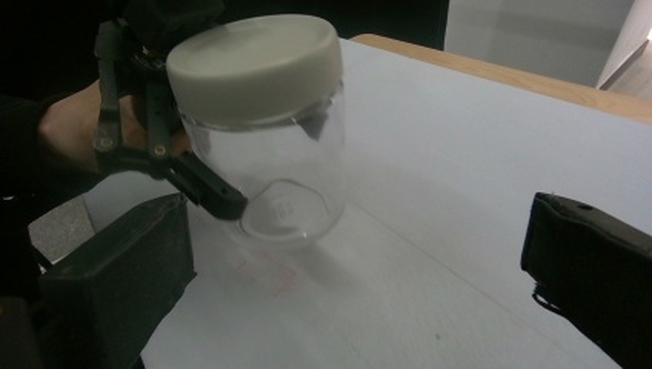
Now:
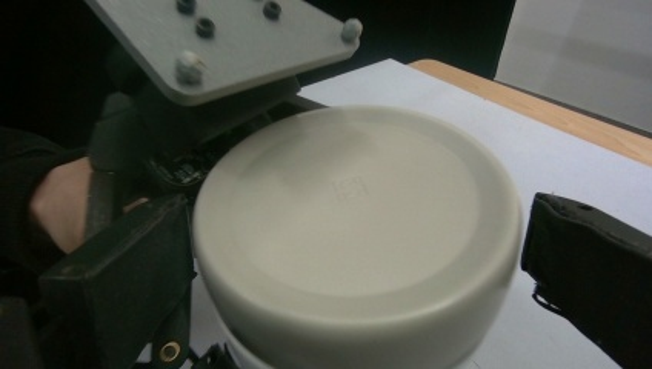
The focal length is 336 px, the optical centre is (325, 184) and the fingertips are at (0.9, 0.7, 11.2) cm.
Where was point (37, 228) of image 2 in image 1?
[46, 144]
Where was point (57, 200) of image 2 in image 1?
[62, 118]
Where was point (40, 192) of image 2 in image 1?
[45, 120]
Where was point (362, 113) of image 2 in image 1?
[268, 20]
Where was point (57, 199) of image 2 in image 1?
[62, 117]
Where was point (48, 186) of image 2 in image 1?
[51, 114]
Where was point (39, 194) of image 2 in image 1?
[44, 121]
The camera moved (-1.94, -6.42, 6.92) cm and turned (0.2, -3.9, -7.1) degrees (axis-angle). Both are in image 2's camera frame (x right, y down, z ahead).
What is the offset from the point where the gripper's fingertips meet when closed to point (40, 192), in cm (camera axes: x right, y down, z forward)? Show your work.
Match in image 1: (45, 120)
Lens distortion: small
With the camera's turn undone = (45, 120) rotated by (-0.2, 3.9, 7.1) degrees = (91, 93)
Disparity in y = 93 - 192 = -99 px
Pixels from centre = 93 - 184 = -91 px
Depth = (focal length · move down - pixels from centre · move ahead) / disparity = (336 · (-6.42) - (-91) · 6.92) / (-99) = (-2157.12 - (-629.72)) / (-99) = -1527.4 / (-99) = 15.4 cm
Right of the camera ≈ -13.2 cm
Down from the camera ≈ 0.4 cm
From the fingertips = (right, down, depth) - fingertips = (-13.2, 0.4, 15.4) - (0.9, 0.7, 11.2) = (-14.1, -0.3, 4.2) cm
Between the fingers? no
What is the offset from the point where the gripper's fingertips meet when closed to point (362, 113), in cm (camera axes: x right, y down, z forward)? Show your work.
Match in image 1: (268, 20)
Lens distortion: small
With the camera's turn undone = (268, 20) rotated by (-0.2, 3.9, 7.1) degrees = (312, 18)
Disparity in y = 18 - 113 = -95 px
Pixels from centre = 18 - 184 = -166 px
Depth = (focal length · move down - pixels from centre · move ahead) / disparity = (336 · (-6.42) - (-166) · 6.92) / (-95) = (-2157.12 - (-1148.72)) / (-95) = -1008.4 / (-95) = 10.6 cm
Right of the camera = (x - centre x) · depth / focal length = (362 - 325) · 10.6 / 336 = 1.2 cm
Down from the camera = (y - centre y) · depth / focal length = (113 - 184) · 10.6 / 336 = -2.2 cm
From the fingertips = (right, down, depth) - fingertips = (1.2, -2.2, 10.6) - (0.9, 0.7, 11.2) = (0.3, -2.9, -0.6) cm
Between the fingers? no
